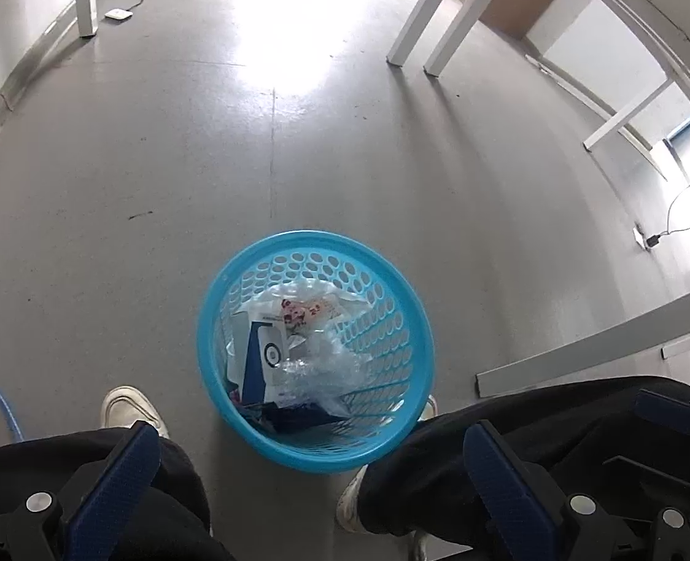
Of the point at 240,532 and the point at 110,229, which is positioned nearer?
the point at 240,532

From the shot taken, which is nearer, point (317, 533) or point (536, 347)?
point (317, 533)

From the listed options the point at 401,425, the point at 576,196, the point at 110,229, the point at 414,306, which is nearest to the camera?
the point at 401,425

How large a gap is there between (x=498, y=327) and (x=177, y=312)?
68.0 centimetres

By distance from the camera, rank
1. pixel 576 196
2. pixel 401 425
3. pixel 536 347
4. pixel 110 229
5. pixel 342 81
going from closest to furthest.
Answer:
1. pixel 401 425
2. pixel 110 229
3. pixel 536 347
4. pixel 342 81
5. pixel 576 196

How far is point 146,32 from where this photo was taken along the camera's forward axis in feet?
2.812

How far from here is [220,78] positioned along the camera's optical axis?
2.790 ft

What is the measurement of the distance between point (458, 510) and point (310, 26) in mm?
1397

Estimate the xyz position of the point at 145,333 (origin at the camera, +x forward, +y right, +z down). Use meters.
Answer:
(0.546, -0.321, 0.081)

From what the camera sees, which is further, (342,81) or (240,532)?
(342,81)

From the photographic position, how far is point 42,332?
18.72 inches

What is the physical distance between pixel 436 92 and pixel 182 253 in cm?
101.4

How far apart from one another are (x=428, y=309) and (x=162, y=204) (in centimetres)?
56.7

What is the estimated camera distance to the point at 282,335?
1.608 feet

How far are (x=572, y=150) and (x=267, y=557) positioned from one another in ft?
6.199

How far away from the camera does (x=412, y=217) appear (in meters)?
0.854

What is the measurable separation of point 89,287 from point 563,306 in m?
1.145

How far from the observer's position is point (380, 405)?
1.495 feet

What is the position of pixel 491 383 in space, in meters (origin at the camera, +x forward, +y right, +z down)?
(0.696, 0.297, 0.199)

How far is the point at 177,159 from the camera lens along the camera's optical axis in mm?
702

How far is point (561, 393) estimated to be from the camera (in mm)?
299

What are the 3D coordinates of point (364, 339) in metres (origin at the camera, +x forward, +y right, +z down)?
(0.539, 0.029, 0.085)

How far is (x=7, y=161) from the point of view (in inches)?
21.83
